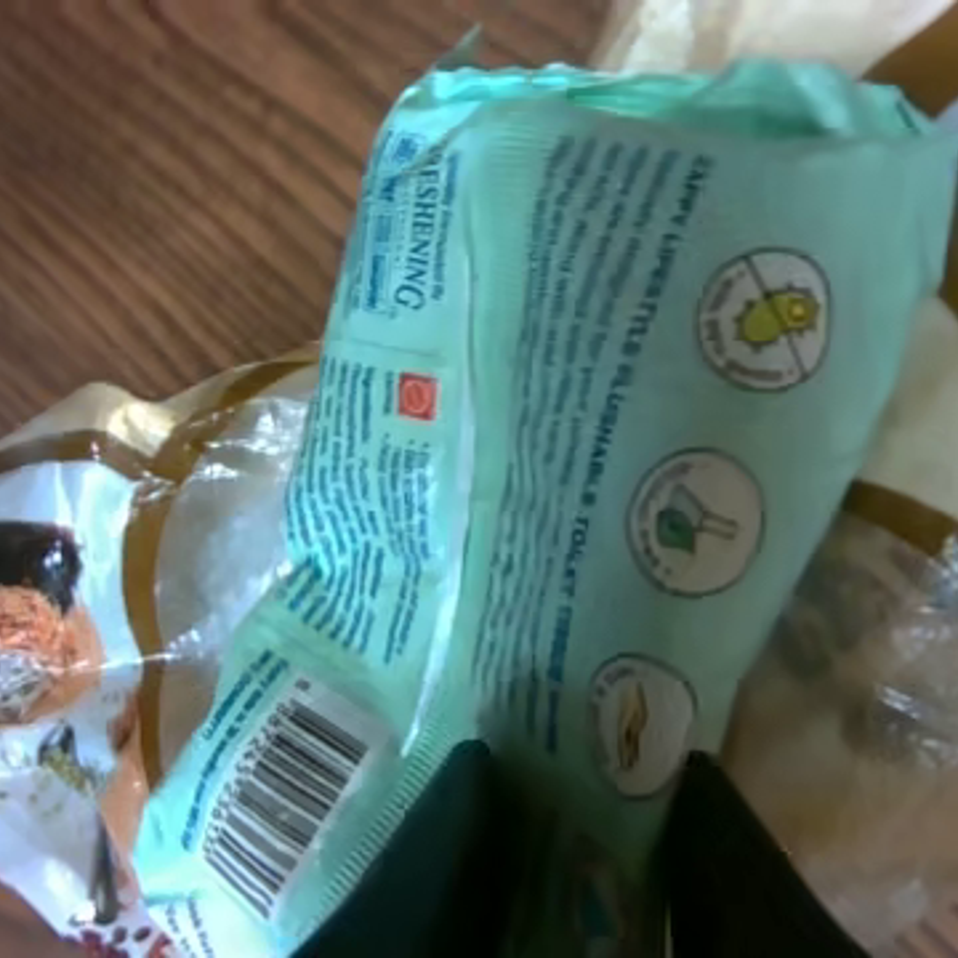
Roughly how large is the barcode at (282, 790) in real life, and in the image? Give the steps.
Actual size ≈ 2.7 cm
Edges: (227, 883), (338, 698)
Apparent size = sqrt((338 - 227)^2 + (883 - 698)^2) = 216 px
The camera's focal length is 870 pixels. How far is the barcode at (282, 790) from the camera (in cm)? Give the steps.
Distance = focal length * actual size / apparent size = 870 * 2.7 / 216 = 10.9 cm
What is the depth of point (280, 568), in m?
0.120
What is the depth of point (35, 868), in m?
0.127
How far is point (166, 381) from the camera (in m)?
0.154
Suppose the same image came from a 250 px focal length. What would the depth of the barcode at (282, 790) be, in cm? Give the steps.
Distance = focal length * actual size / apparent size = 250 * 2.7 / 216 = 3.1 cm
